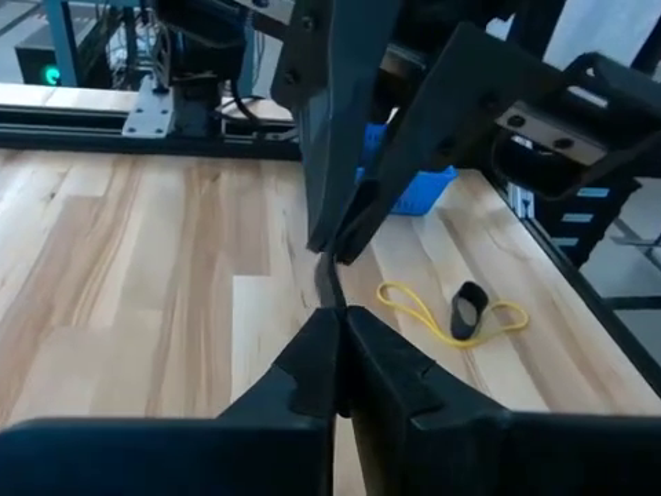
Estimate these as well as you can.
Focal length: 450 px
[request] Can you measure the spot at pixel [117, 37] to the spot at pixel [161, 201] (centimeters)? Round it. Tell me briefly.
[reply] Around 218 centimeters, point to point.
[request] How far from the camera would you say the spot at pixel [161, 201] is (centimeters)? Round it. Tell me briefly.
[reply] I'd estimate 44 centimeters.
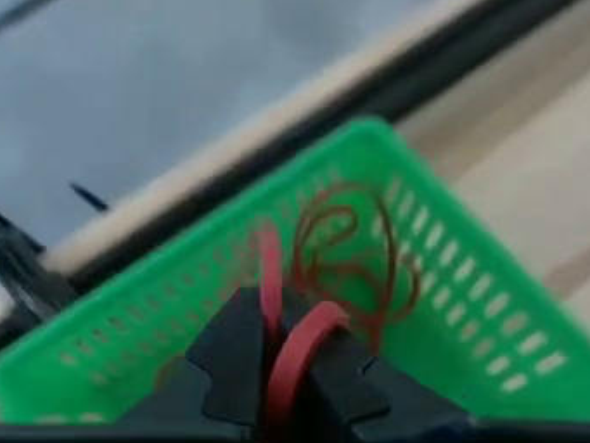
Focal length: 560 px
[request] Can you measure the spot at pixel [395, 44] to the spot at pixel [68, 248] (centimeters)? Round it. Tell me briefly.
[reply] Around 17 centimeters, point to point.
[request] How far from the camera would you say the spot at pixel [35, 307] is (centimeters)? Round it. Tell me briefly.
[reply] I'd estimate 20 centimeters.
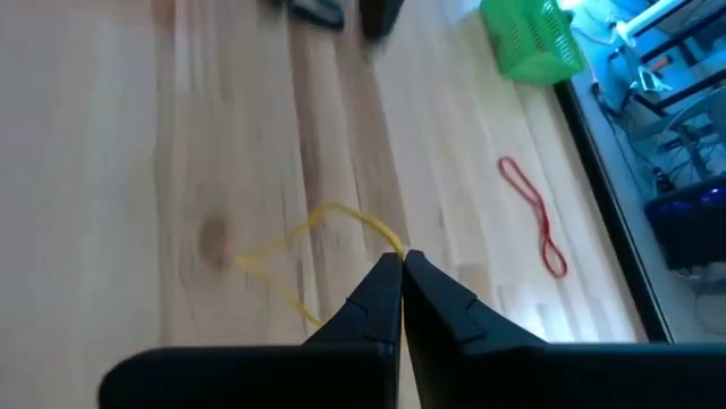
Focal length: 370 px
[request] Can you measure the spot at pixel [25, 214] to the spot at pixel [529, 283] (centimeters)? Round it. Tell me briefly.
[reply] Around 38 centimeters, point to point.
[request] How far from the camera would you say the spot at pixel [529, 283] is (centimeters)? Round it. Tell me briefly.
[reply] I'd estimate 36 centimeters.
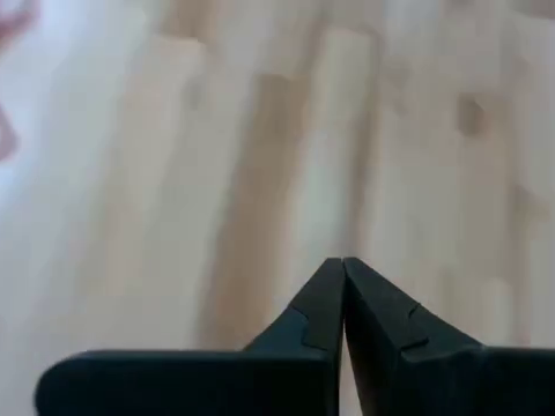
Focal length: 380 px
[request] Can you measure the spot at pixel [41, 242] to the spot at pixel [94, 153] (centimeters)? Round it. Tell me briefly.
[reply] Around 6 centimeters, point to point.
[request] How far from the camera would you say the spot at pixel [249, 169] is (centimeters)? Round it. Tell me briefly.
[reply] I'd estimate 24 centimeters.
